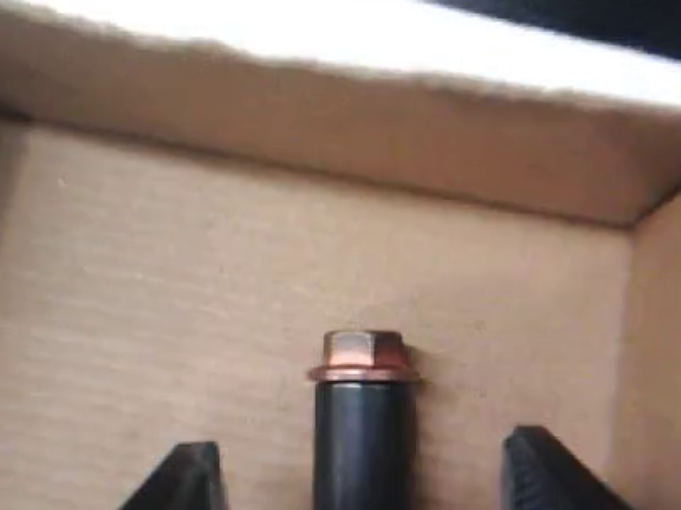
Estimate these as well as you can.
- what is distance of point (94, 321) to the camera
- 16.4 cm
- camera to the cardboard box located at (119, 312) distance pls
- 16.4 cm
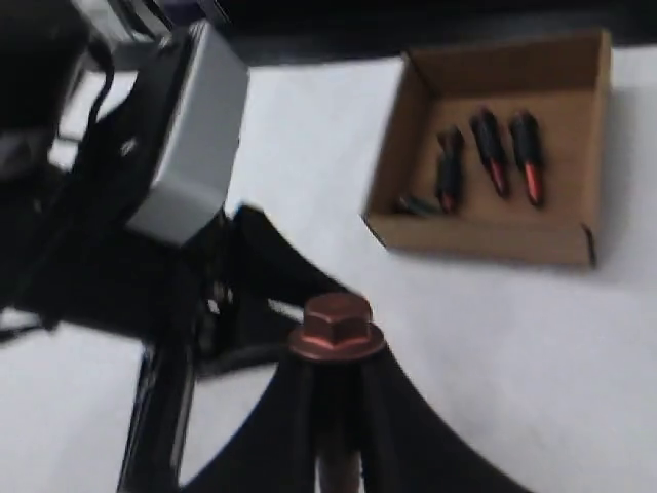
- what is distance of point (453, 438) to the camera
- 7.9 cm
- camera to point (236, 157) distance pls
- 52.7 cm
